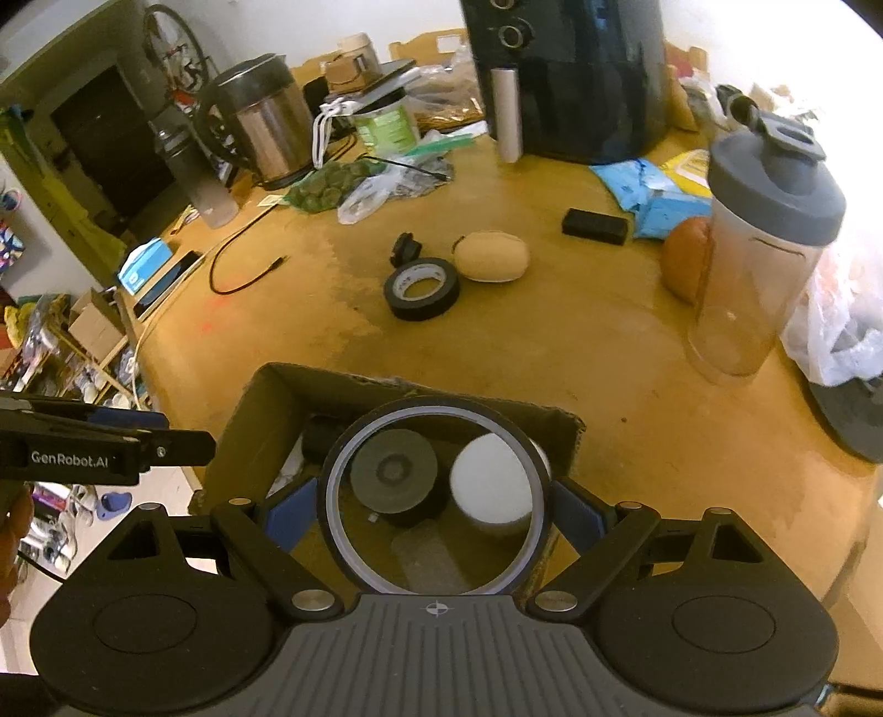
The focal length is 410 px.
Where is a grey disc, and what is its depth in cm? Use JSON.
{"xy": [393, 471], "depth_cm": 25.8}
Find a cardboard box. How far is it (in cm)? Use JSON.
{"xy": [96, 325], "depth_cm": 127.3}
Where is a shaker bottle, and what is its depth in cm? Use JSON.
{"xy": [182, 153], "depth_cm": 54.3}
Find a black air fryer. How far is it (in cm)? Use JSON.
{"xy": [572, 75], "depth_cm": 37.6}
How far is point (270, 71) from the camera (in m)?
0.532
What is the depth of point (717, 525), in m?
0.071
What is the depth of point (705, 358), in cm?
26.5
